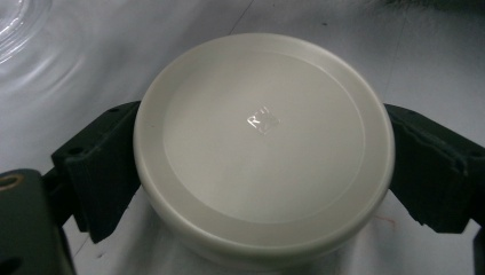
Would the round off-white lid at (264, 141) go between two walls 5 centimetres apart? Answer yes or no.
No

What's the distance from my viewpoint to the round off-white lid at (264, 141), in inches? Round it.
3 inches

